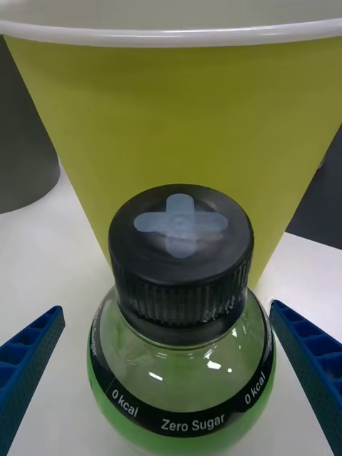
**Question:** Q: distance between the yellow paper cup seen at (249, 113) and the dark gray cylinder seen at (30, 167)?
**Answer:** 0.338 meters

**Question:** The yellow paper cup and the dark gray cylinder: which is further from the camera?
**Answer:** the dark gray cylinder

